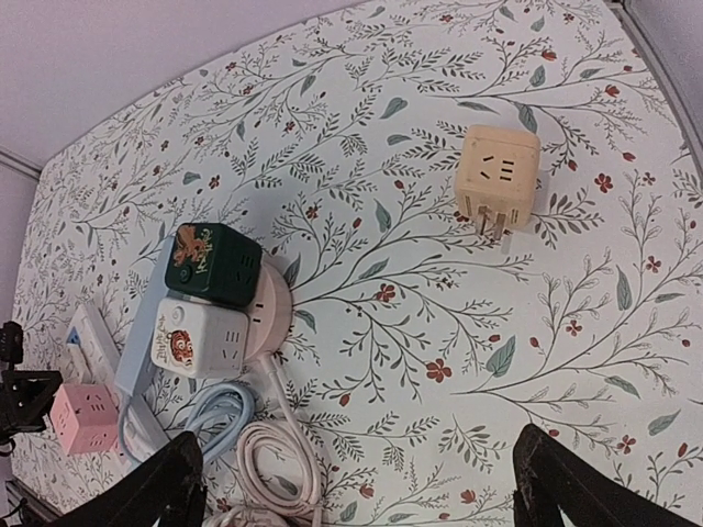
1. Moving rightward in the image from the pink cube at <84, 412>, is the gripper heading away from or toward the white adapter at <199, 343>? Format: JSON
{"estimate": "toward"}
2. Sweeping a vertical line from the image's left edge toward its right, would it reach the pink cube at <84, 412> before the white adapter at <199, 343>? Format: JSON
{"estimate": "yes"}
